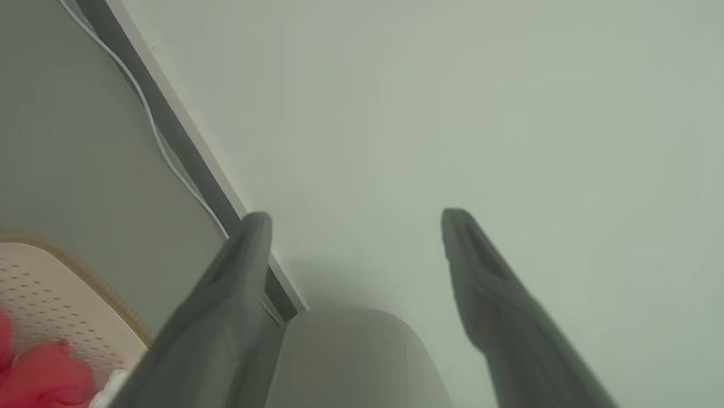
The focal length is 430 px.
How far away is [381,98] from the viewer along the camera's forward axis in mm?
672

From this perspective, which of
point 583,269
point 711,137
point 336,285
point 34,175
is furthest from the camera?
point 336,285

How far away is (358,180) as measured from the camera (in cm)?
77.0

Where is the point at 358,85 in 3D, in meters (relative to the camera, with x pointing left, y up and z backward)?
(0.003, 0.186, -0.665)

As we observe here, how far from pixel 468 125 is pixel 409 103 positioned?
0.101 metres

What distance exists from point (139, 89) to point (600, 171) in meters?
0.772

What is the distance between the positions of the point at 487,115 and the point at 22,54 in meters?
0.653

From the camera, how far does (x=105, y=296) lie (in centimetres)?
40.5

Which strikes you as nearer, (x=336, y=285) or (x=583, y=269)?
(x=583, y=269)

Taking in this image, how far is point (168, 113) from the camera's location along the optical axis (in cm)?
72.8

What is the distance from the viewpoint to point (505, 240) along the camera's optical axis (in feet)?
2.618

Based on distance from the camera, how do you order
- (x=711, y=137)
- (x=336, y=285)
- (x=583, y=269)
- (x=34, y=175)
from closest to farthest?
(x=34, y=175), (x=711, y=137), (x=583, y=269), (x=336, y=285)

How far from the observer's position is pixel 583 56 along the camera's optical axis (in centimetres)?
59.2

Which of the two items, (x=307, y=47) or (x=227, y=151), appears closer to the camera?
(x=307, y=47)

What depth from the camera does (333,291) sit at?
3.138ft

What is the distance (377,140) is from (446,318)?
1.515ft

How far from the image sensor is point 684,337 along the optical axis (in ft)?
2.857

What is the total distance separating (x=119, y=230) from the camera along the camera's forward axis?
2.073 feet

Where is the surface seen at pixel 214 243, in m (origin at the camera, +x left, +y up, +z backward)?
(0.285, -0.076, -0.834)

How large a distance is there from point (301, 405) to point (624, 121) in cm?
66.1

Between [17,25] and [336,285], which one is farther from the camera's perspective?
[336,285]

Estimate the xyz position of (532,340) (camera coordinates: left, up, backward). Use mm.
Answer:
(-28, -22, -70)

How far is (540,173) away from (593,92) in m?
0.151
